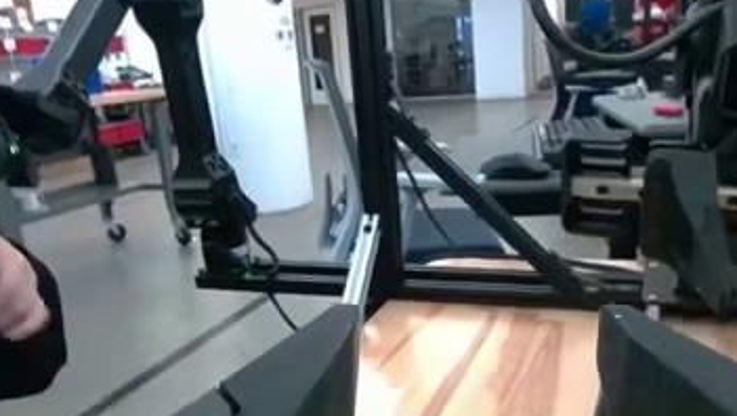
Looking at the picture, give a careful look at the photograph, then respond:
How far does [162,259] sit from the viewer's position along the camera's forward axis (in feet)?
13.22

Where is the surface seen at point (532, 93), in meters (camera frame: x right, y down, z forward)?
(1.250, -0.868, 5.103)

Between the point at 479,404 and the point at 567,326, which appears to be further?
the point at 567,326

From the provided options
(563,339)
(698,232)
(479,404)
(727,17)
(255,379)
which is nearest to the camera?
(255,379)

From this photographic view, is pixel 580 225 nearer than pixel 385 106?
Yes

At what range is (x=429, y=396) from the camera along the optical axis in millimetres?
597

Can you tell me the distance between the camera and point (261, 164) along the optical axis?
4283mm

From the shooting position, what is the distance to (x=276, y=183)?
14.192 feet

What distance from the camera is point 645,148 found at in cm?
32.8

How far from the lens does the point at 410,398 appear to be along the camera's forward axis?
0.60 metres

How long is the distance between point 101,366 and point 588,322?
2393mm

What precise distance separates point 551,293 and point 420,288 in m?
0.16

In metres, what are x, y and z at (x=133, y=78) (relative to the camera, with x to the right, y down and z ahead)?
(-1.448, -0.800, 4.325)

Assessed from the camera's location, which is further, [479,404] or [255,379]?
[479,404]

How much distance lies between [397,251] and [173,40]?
355mm

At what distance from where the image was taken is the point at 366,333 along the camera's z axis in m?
0.75

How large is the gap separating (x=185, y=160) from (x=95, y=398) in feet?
6.16

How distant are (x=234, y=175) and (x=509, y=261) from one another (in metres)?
0.38

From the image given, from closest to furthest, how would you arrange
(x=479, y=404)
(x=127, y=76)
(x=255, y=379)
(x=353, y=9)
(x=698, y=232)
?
(x=255, y=379), (x=698, y=232), (x=479, y=404), (x=353, y=9), (x=127, y=76)

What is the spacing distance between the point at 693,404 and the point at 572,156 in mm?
277

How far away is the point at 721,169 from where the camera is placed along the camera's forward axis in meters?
0.31

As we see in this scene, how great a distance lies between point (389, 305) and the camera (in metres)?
0.82

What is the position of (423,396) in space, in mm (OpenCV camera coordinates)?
(49, 166, 598)
